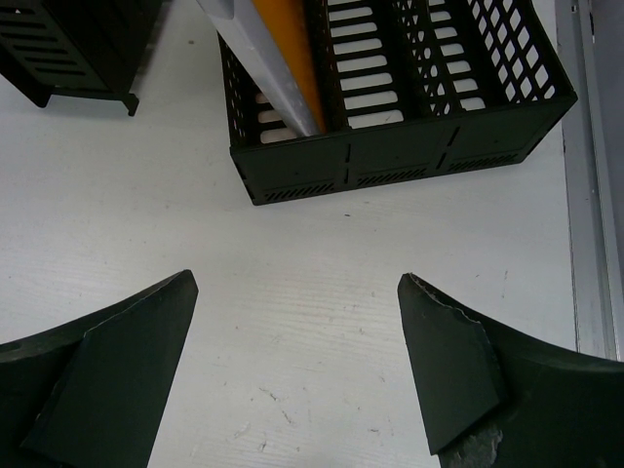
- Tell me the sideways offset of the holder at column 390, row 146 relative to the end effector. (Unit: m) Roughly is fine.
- Right by 0.06m
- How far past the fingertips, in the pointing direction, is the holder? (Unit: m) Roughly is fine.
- 0.16m
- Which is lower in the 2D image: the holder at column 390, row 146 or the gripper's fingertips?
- The gripper's fingertips
